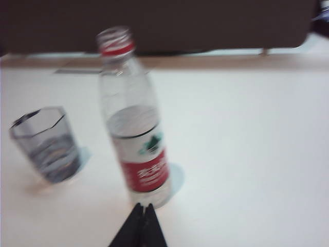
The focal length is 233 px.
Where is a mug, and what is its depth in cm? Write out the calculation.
Location: (48, 144)
Endpoints: (32, 111), (61, 181)
Apparent span = sqrt((61 - 32)**2 + (181 - 111)**2) = 76 px
Actual span ~ 12.5 cm
Depth = focal length * actual span / apparent span = 233 * 12.5 / 76 = 38.3 cm
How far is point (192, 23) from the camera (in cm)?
68.3
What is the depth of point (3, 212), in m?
0.359
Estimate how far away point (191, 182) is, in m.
0.348
